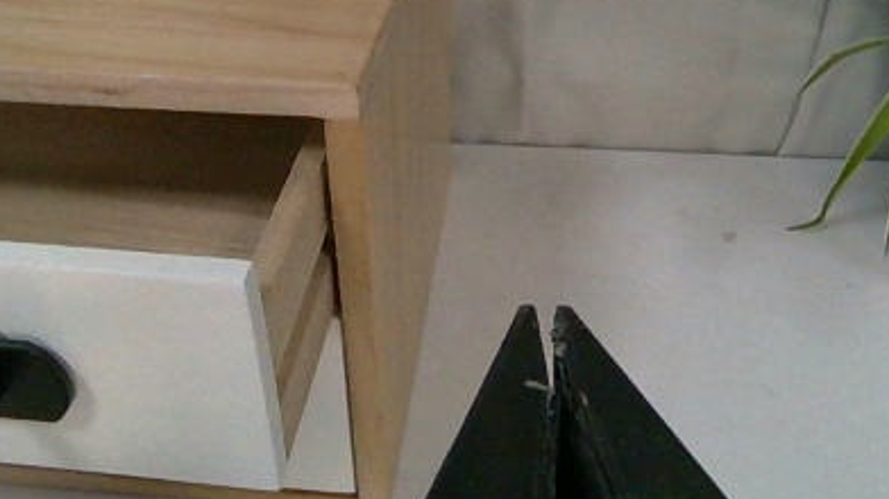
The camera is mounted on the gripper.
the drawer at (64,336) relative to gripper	left 11 centimetres, then down 10 centimetres, then forward 10 centimetres
